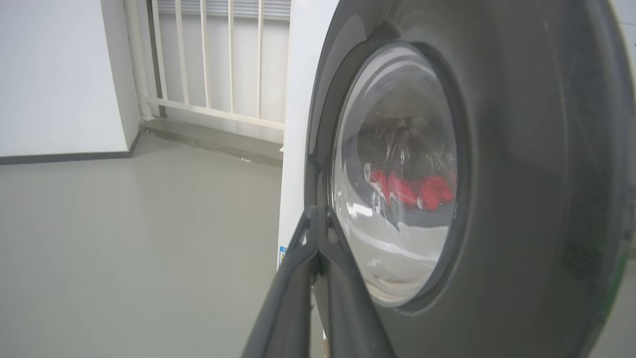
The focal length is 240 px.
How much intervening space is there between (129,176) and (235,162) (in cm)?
49.1

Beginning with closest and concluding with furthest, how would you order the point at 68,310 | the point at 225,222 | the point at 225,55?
the point at 68,310 → the point at 225,222 → the point at 225,55

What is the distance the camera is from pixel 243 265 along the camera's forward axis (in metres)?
0.740

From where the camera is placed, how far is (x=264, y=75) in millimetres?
1236

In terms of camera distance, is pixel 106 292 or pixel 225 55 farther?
pixel 225 55

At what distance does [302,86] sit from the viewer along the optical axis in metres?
0.440

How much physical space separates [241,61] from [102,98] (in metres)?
0.671

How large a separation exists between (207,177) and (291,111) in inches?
33.64

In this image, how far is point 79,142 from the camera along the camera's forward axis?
1.126 meters

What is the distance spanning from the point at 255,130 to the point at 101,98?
0.728 metres

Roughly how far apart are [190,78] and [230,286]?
124.6cm

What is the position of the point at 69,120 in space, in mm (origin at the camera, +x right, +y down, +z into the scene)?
(-1144, -334, 1073)

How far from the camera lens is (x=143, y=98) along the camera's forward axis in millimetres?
1429

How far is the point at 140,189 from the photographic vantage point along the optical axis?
1.017 metres

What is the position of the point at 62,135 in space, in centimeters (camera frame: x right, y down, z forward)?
(-119.3, -26.7, 108.7)

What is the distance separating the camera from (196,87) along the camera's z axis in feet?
4.530

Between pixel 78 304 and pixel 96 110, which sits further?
pixel 96 110

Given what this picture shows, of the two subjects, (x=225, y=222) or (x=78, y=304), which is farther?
(x=225, y=222)

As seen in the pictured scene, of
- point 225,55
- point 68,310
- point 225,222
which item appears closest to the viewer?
point 68,310

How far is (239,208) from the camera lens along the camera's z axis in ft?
3.255

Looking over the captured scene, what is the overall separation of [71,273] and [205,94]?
1076 mm

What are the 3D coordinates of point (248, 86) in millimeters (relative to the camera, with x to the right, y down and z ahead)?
(-367, -563, 1285)

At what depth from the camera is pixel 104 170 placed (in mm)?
1118
